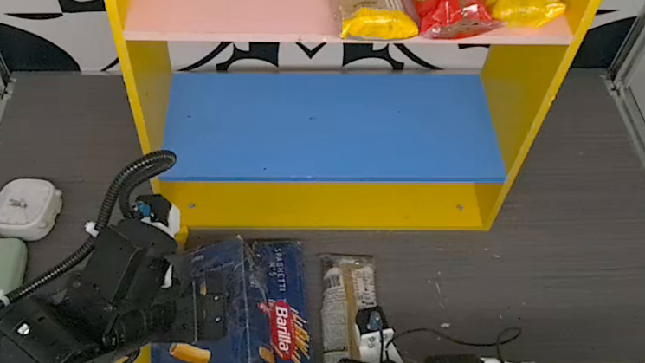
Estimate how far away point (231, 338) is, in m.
0.793
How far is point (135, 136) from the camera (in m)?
0.840
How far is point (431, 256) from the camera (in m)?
0.998
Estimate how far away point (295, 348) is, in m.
0.835
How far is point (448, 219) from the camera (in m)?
1.015
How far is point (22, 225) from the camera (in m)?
0.983
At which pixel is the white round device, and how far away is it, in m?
(22, 208), 1.001 m
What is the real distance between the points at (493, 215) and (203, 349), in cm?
48.0
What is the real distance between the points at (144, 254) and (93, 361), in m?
0.091
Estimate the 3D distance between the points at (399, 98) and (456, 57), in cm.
29.0
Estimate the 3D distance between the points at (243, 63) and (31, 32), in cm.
39.2
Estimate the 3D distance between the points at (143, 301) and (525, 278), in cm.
62.9
